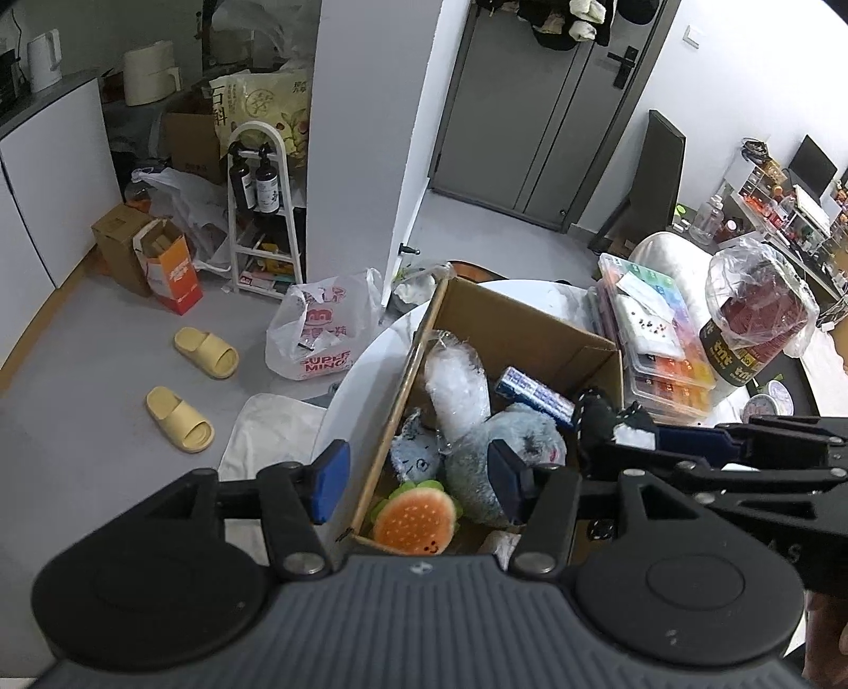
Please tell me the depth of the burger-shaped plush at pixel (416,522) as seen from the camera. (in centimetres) 24 cm.
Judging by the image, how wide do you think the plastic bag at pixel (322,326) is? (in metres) 0.30 m.
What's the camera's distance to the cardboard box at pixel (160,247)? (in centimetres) 99 cm.
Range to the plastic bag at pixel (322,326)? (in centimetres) 106 cm.
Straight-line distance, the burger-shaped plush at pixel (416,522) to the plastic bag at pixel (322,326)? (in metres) 0.88 m.
